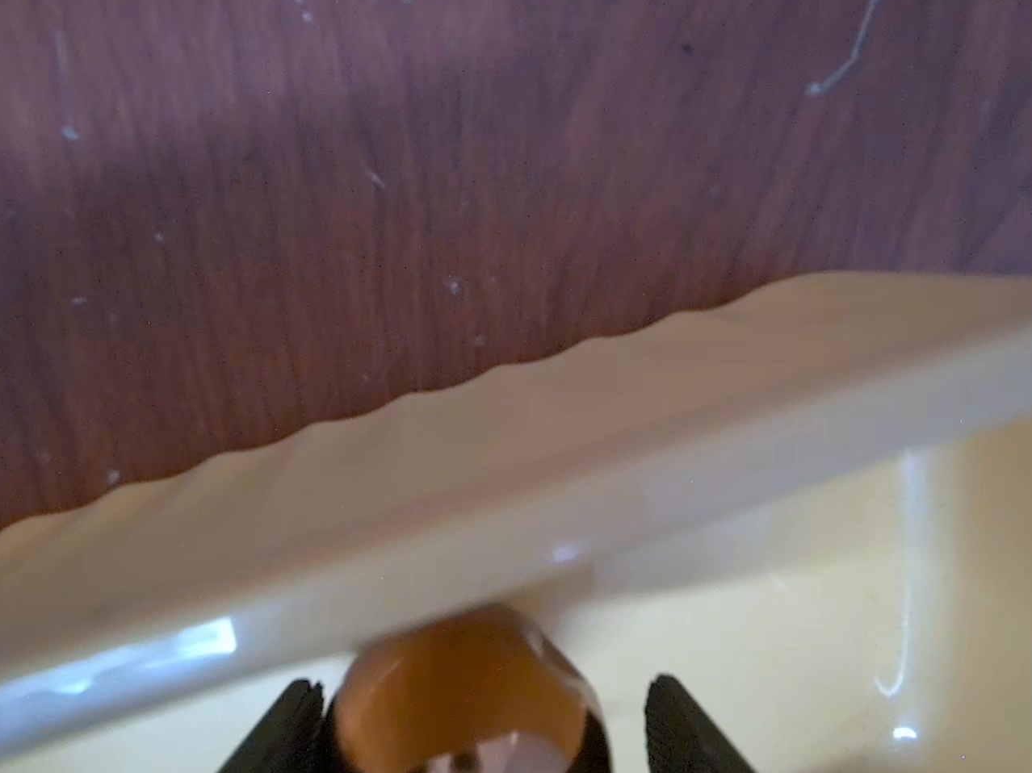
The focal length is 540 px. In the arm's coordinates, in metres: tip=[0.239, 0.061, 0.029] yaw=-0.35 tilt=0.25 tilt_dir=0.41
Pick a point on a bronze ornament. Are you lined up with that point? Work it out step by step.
Bronze ornament: pixel (463, 764)
Going straight down, the gripper lands at: (492, 713)
Offset right in the image ≈ -0.008 m
Offset up in the image ≈ 0.014 m (as if seen from straight overhead; perspective puts the point's pixel below the landing spot)
Image right, in the arm's axes = (cos(yaw), sin(yaw)) = (cos(-0.35), sin(-0.35)) = (0.939, -0.343)
Image up, in the arm's axes = (-sin(yaw), cos(yaw)) = (0.343, 0.939)
Move = offset right × image right + offset up × image up = -0.008 × (0.939, -0.343) + 0.014 × (0.343, 0.939) = (-0.003, 0.016) m
Target = tip + move = (0.239, 0.061) + (-0.003, 0.016) = (0.236, 0.077) m
Distance to move = √((-0.003)² + 0.016²) = 0.016 m
Lined up (within 0.02 m)? 0.016 < 0.02, so yes
